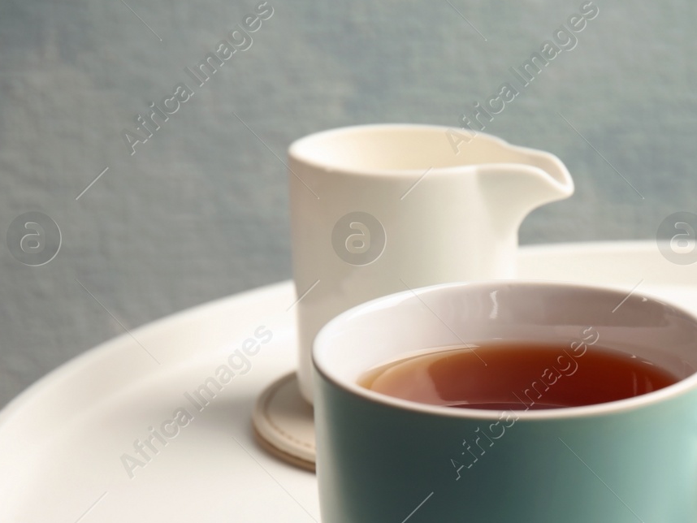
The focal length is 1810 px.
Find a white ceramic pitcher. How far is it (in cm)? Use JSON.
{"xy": [404, 213], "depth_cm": 55.1}
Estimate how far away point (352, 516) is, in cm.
40.7
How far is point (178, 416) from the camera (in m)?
0.599
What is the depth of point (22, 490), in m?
0.543
